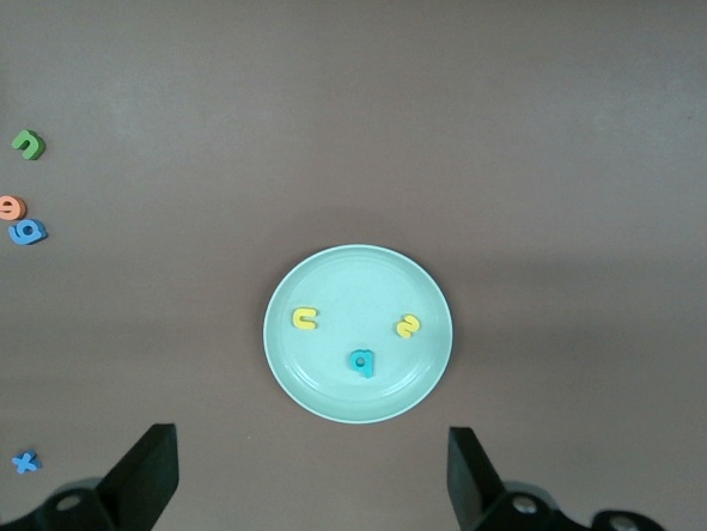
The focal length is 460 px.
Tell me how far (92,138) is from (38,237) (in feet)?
0.401

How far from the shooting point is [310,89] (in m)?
0.463

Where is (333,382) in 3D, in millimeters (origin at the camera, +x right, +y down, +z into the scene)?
(-23, 131, 518)

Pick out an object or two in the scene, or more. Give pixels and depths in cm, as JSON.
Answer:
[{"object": "green plate", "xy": [357, 279], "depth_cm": 49.5}]

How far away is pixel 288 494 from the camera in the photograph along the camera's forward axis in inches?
21.77

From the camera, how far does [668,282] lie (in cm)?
49.7

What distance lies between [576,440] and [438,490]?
0.559ft

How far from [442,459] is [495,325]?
0.568 ft

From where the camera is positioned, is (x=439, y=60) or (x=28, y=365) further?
(x=28, y=365)

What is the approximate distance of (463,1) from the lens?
447 mm

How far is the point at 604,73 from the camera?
1.501 ft

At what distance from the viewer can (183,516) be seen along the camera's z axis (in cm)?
56.1

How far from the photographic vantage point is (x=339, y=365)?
20.25 inches

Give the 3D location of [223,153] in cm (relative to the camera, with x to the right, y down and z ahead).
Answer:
(-13.5, -11.6, 47.6)

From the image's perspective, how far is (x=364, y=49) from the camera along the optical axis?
45.6 cm

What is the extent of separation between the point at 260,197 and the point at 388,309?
0.592 feet

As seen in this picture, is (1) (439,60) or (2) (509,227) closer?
(1) (439,60)
